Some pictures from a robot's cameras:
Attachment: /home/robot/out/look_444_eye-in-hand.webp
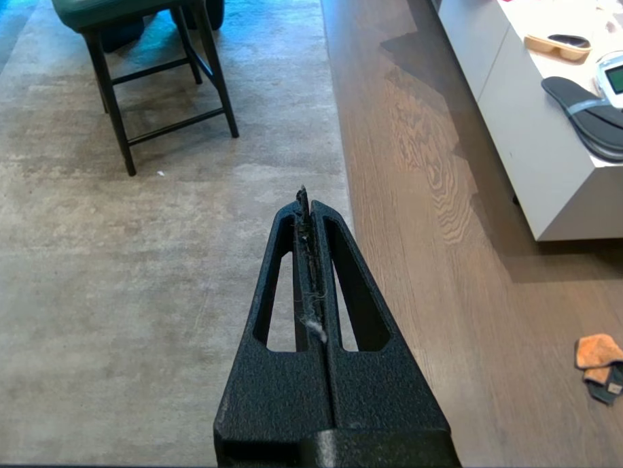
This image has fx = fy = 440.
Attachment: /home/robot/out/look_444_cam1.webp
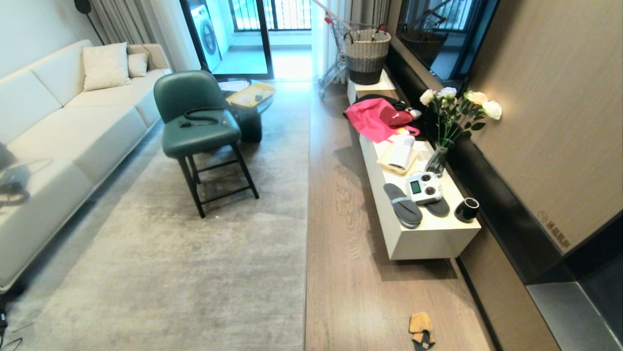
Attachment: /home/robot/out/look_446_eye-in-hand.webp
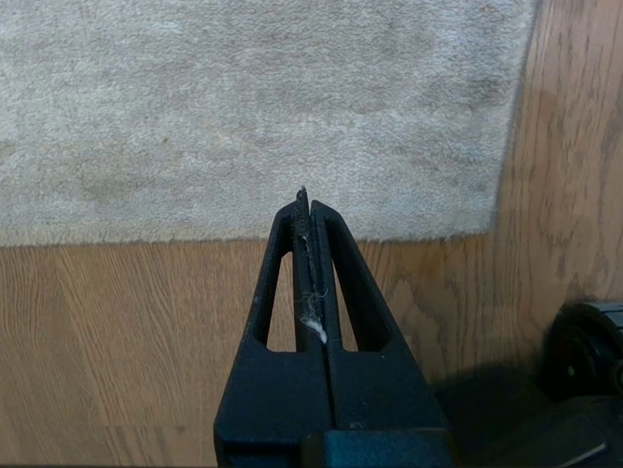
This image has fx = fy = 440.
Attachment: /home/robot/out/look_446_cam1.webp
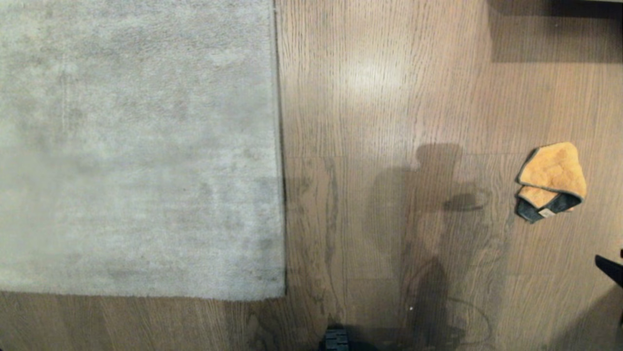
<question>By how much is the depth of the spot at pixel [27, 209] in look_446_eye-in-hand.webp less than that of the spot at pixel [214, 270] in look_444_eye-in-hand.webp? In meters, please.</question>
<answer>0.85</answer>
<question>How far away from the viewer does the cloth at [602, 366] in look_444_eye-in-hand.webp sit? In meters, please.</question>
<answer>1.15</answer>
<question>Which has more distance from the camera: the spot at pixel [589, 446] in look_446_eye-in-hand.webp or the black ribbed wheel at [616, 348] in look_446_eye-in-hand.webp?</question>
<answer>black ribbed wheel at [616, 348] in look_446_eye-in-hand.webp</answer>
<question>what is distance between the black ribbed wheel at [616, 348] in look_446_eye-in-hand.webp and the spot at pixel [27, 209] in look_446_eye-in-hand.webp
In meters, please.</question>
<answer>0.63</answer>
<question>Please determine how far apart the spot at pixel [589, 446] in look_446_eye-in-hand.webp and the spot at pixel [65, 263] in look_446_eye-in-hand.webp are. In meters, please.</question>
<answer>0.53</answer>
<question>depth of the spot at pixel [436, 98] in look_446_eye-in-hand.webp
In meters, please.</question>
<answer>0.43</answer>
